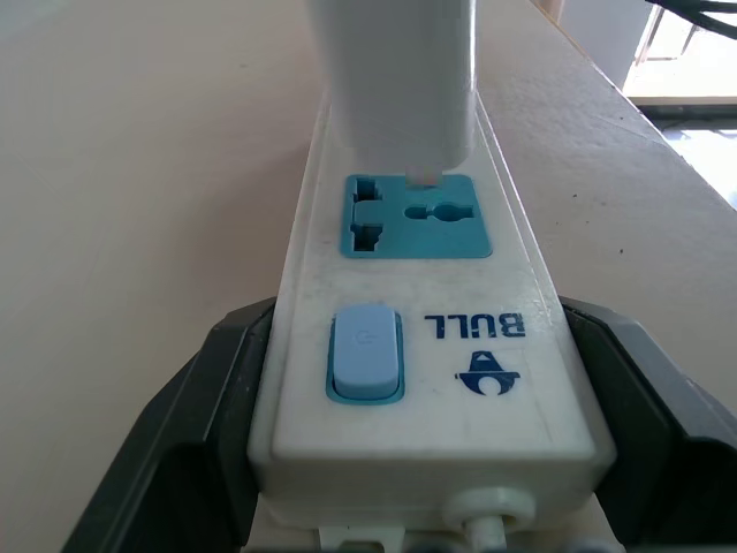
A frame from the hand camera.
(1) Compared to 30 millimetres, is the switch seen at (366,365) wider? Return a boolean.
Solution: false
